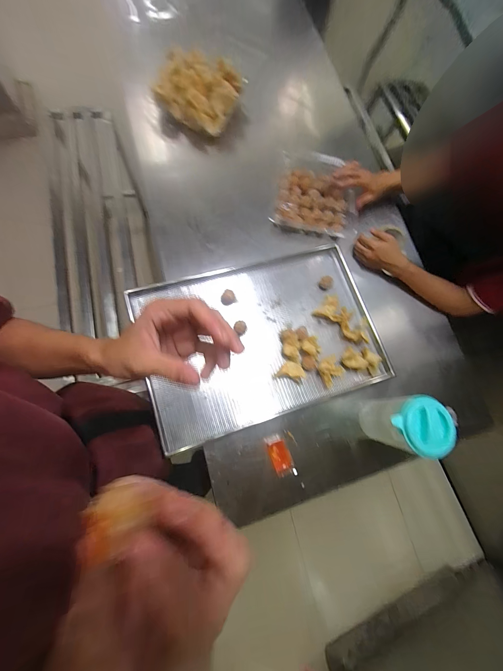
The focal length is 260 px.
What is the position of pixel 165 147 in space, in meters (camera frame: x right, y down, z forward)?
(-0.311, -0.679, 0.934)

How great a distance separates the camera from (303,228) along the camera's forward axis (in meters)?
0.778

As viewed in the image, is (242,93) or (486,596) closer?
(242,93)

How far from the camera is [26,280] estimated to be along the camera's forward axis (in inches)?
51.93

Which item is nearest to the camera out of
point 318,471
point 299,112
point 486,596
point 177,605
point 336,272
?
point 177,605

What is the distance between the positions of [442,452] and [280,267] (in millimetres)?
574

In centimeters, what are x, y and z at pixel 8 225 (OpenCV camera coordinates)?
(-116.7, -52.7, 123.8)

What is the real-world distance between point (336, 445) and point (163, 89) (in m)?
1.153

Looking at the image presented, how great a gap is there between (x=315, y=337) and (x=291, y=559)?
1.799 m

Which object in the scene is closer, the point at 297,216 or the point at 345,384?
the point at 345,384

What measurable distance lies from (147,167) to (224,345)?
61.51 inches

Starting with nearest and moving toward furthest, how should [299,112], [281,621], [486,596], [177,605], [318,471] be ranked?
[177,605]
[318,471]
[299,112]
[486,596]
[281,621]

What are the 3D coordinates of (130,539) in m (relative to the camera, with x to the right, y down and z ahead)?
(-0.048, 0.081, 0.103)

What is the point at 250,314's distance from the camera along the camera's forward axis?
0.720 m

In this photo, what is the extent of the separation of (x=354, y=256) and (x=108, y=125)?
4.160ft

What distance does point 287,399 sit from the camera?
0.667 meters

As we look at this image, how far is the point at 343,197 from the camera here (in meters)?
0.805

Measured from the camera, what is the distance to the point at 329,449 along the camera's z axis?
66.3 cm

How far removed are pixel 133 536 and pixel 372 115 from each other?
217.3 centimetres

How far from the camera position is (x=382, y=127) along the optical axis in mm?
1669

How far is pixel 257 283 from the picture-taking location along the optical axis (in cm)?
72.6

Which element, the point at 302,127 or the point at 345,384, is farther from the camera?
the point at 302,127

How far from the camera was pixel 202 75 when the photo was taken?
82.7cm
